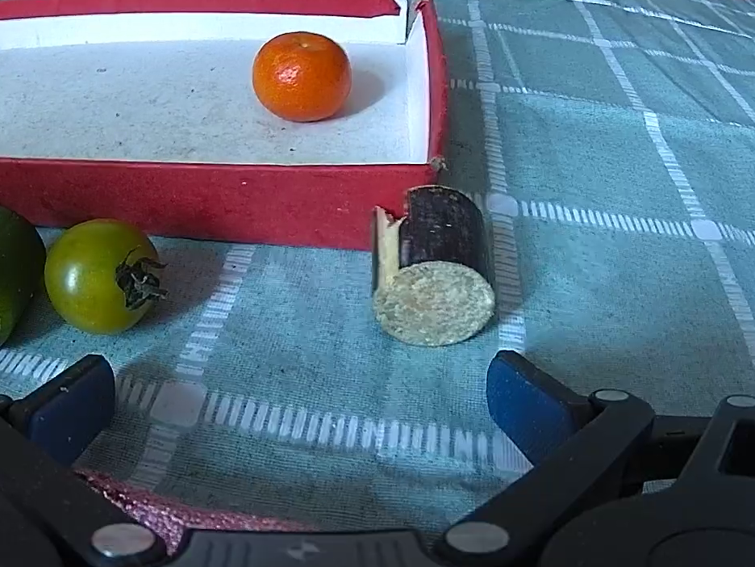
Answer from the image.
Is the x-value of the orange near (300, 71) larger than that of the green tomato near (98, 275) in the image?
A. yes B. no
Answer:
A
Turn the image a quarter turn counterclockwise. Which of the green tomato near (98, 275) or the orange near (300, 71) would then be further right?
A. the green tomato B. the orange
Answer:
A
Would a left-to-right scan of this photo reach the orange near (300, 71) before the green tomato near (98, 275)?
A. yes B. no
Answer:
B
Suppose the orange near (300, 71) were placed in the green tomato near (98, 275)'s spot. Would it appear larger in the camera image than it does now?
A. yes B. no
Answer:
A
